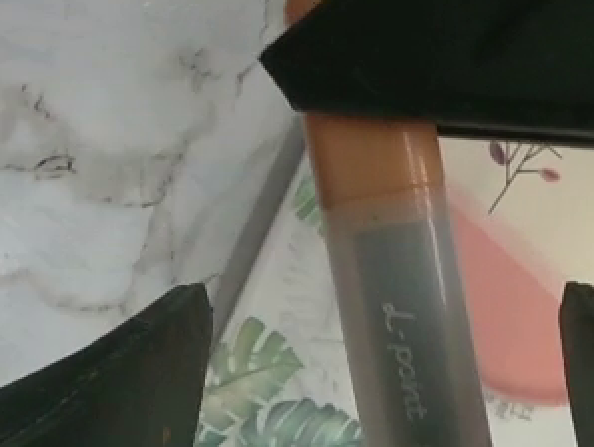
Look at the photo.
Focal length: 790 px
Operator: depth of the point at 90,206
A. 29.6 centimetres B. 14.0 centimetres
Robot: A
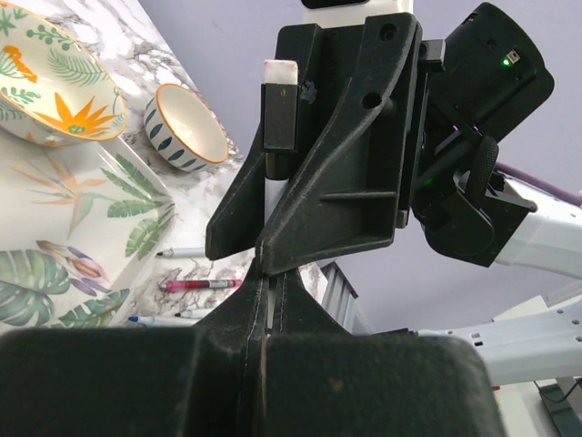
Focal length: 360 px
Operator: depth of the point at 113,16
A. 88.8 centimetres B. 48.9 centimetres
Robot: B
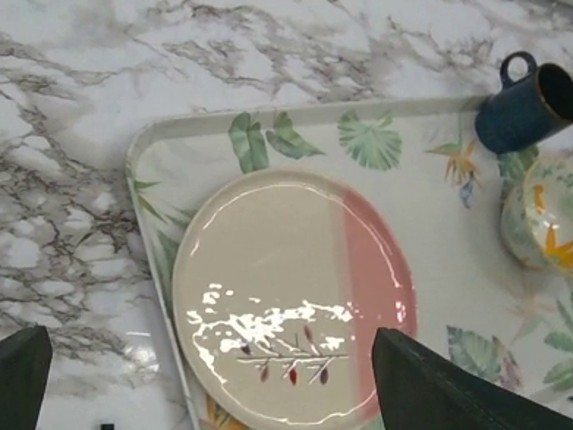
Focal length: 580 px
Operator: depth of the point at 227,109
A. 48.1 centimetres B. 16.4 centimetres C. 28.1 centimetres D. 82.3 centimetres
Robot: A
